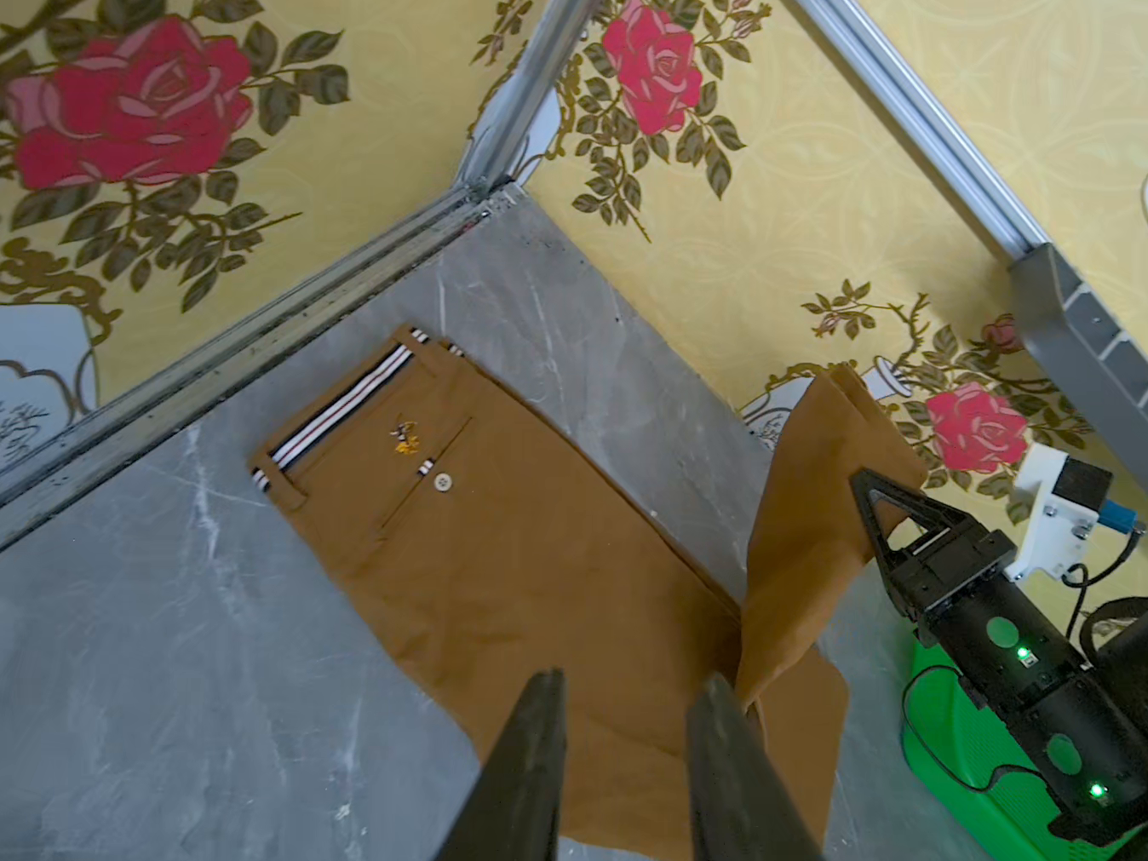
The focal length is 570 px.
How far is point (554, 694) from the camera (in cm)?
9.0
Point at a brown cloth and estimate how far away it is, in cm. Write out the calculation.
Pixel: (502, 571)
Endpoints: (435, 699), (627, 499)
Apparent span = √((627 − 435)² + (699 − 499)²) = 277 px
True span ≈ 25.3 cm
Depth = focal length × true span ÷ apparent span = 570 × 25.3 ÷ 277 = 52.1 cm
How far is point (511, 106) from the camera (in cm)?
69.1
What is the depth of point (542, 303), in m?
0.709
